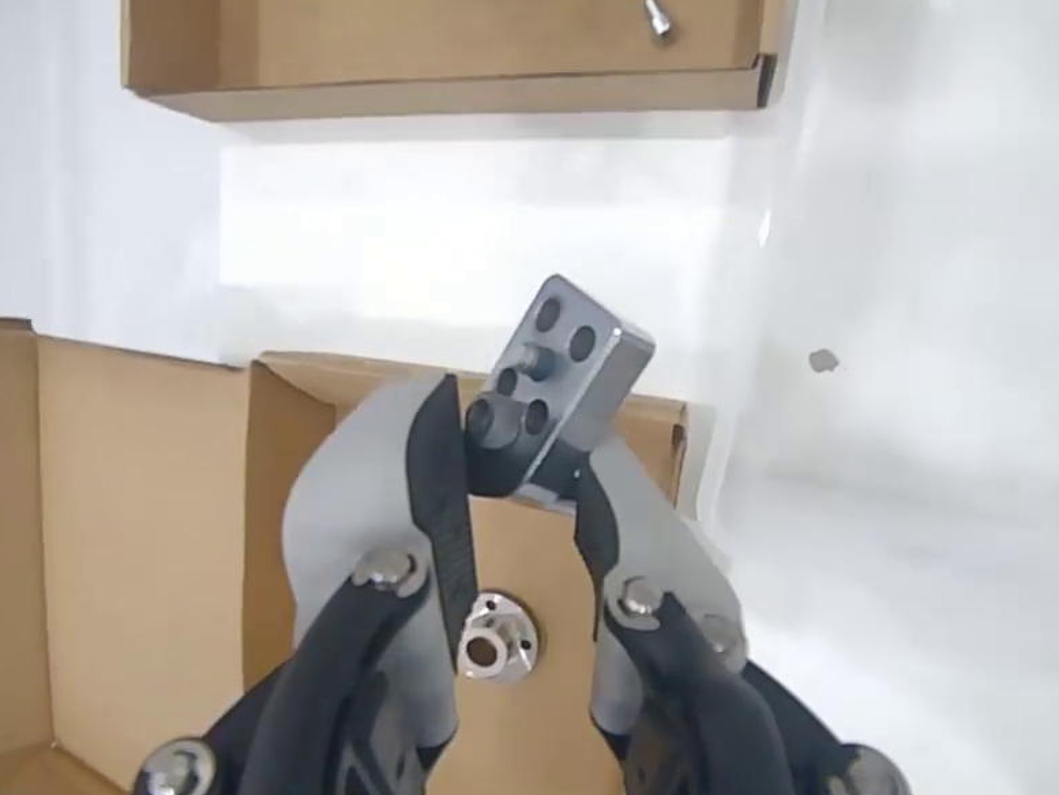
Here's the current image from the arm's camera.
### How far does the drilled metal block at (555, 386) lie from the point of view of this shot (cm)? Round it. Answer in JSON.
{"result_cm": 13}

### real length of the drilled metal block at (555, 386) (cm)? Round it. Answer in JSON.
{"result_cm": 4}

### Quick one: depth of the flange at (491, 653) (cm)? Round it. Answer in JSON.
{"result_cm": 38}

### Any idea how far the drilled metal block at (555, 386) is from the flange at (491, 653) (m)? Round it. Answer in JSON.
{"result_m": 0.28}

